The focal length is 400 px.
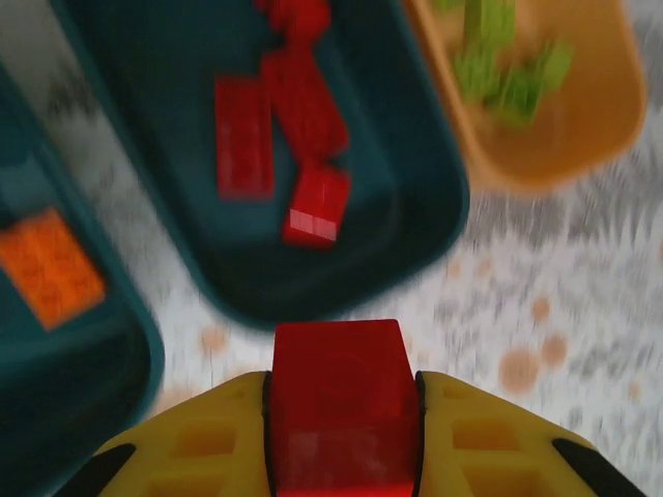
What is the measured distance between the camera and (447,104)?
23.8 cm

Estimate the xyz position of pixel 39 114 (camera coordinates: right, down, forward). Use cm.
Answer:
(-16.6, -7.6, 22.5)

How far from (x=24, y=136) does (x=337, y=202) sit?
0.581 feet

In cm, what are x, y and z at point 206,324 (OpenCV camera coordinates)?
(-8.0, 4.7, 25.1)

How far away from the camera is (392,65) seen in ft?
0.797

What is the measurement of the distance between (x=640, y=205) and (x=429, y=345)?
0.844ft

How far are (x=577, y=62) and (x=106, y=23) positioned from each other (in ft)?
1.101

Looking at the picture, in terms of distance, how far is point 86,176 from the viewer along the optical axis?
231 millimetres

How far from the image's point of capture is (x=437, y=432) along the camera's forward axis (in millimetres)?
65

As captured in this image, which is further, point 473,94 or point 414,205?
point 473,94

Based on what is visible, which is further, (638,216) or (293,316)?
(638,216)

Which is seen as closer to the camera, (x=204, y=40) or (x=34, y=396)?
(x=34, y=396)

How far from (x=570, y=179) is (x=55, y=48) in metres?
0.323

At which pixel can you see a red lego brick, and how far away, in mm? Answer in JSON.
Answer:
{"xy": [340, 388], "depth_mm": 82}

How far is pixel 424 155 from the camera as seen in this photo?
0.253 metres

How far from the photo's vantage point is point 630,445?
1.201 ft

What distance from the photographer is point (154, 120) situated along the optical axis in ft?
0.786

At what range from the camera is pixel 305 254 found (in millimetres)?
269
